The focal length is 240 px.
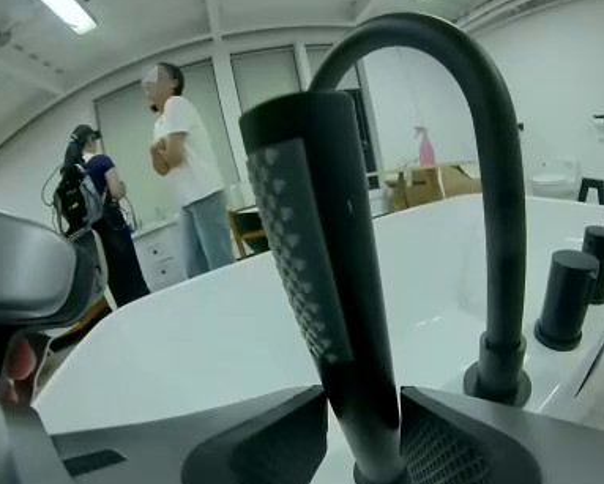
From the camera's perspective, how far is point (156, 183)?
274.2 centimetres

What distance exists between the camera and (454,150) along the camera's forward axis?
3.018 meters

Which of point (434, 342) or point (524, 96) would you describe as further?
point (524, 96)

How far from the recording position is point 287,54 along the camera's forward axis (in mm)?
2715

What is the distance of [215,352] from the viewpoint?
70.5cm

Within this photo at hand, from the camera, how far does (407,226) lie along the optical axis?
79.5cm

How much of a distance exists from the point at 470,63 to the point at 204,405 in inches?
37.85

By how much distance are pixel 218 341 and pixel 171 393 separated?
0.845 feet

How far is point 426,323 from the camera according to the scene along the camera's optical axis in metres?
0.796

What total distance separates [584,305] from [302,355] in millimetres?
759

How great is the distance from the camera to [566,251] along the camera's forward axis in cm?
12.0

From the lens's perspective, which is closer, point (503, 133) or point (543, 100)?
point (503, 133)

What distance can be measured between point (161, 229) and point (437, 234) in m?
2.394

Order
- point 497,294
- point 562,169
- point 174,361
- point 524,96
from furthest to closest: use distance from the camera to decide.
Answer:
1. point 524,96
2. point 562,169
3. point 174,361
4. point 497,294

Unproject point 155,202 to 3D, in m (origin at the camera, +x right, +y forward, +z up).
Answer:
(-1.731, 2.759, 0.478)

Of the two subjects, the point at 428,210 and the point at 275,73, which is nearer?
the point at 428,210

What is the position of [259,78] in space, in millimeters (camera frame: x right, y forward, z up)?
(-597, 2731, 1979)

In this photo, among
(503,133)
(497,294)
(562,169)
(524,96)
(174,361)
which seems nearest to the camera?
(503,133)

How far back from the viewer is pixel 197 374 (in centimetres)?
69.6

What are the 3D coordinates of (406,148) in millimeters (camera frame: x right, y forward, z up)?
(1346, 2948, 1304)

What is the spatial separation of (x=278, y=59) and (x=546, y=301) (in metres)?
3.519

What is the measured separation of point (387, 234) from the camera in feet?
2.570

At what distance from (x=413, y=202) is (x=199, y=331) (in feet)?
8.239
